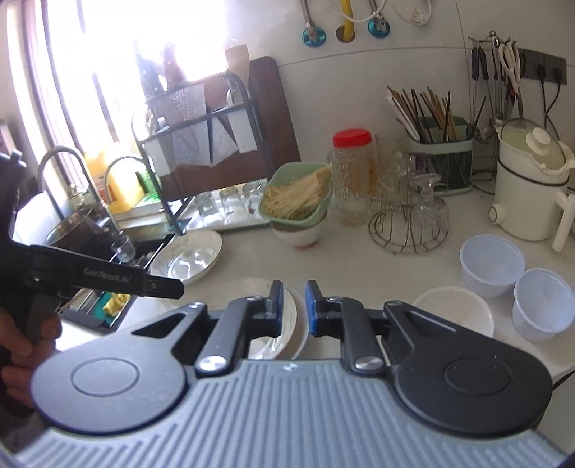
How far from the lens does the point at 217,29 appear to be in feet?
1.72

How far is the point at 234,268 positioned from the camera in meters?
0.53

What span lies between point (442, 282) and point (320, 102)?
48.3 cm

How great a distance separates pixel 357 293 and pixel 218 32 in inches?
26.53

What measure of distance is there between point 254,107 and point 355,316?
1.650 feet

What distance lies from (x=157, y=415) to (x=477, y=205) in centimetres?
65.8

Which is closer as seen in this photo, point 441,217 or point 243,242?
point 441,217

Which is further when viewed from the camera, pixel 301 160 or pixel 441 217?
pixel 301 160

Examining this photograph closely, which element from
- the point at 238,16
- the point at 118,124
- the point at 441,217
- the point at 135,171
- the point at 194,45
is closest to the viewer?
the point at 441,217

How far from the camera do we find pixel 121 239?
2.424 feet

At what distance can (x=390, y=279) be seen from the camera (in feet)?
1.36

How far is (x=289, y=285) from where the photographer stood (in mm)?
461

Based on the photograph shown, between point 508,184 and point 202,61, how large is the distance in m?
0.76

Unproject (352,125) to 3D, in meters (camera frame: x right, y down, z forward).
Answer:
(0.147, -0.236, 0.613)

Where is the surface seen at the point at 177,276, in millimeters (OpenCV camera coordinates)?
(-262, 127, 549)

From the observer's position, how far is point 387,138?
558 millimetres

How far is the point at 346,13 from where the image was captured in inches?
16.84

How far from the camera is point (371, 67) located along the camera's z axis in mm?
531

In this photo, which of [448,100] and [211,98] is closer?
[448,100]

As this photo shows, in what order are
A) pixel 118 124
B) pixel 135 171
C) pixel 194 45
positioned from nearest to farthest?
pixel 194 45, pixel 118 124, pixel 135 171

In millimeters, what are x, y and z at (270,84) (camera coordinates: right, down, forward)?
(-51, -316, 556)

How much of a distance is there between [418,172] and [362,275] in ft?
0.78

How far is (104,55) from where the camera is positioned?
64.0cm
